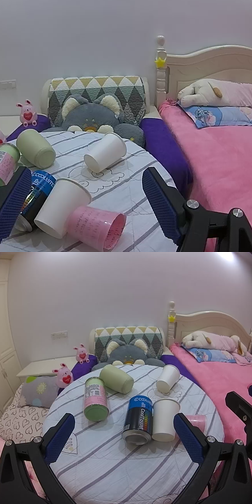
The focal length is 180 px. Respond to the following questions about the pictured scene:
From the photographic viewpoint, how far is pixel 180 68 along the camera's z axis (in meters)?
1.235

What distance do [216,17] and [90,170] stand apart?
58.22 inches

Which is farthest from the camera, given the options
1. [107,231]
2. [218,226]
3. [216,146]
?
[216,146]

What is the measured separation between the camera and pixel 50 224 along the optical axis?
8.12 inches

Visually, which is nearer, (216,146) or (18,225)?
(18,225)

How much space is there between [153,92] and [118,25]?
558mm

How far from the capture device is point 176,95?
51.79 inches

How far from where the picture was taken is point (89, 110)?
1.025 metres

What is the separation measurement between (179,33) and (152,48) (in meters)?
0.253

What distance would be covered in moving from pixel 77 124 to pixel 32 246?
2.780 feet

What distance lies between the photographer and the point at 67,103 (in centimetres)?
105.8

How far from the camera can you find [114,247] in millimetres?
222

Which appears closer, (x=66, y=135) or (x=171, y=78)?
(x=66, y=135)

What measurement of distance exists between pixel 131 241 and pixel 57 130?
2.935 ft

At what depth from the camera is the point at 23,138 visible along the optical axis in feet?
1.311

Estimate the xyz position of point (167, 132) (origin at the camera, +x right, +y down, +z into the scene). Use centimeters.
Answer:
(22.0, 3.4, 92.0)

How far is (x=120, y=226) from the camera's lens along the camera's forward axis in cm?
24.5

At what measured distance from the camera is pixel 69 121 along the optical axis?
3.363 ft

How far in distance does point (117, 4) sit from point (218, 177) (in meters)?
1.208

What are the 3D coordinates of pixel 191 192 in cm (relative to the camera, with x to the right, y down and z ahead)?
(28.0, 26.7, 65.7)

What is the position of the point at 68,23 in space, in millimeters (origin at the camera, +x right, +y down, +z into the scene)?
(-379, -754, 1079)

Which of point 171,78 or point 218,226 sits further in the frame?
point 171,78

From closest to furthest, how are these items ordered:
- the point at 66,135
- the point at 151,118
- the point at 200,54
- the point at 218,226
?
the point at 218,226
the point at 66,135
the point at 151,118
the point at 200,54
